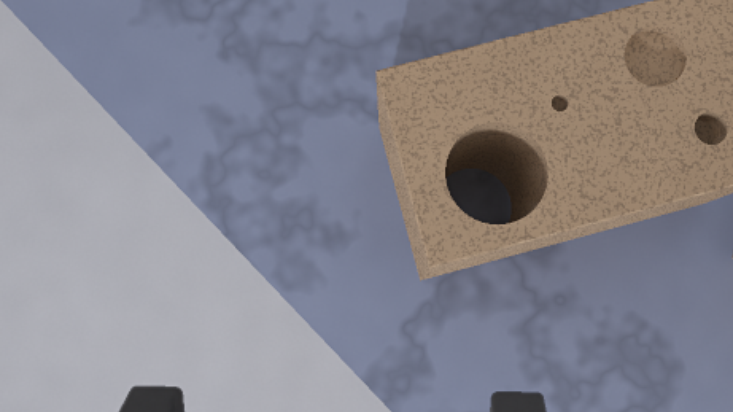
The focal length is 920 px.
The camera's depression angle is 83°.
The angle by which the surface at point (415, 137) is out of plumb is 90°.
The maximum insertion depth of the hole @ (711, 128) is 0.01 m.
